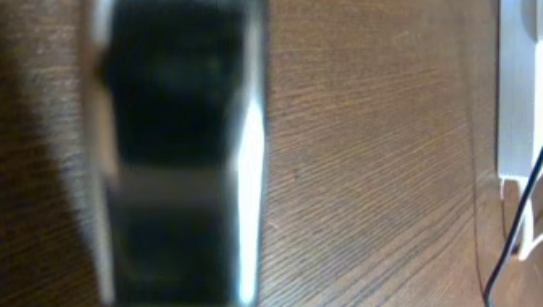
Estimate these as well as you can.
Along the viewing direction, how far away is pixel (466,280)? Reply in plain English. Judging by eye, pixel (466,280) is 14.2 inches from the camera.
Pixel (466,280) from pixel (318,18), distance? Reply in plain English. A straight line from pixel (466,280) to pixel (318,18) would be 9.7 inches long.
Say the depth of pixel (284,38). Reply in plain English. In camera coordinates, pixel (284,38) has a depth of 6.6 inches.
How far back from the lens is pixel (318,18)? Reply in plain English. The image puts pixel (318,18) at a depth of 7.3 inches.
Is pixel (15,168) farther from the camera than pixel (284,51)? No.
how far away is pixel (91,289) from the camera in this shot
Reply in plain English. Pixel (91,289) is at a depth of 4.4 inches.
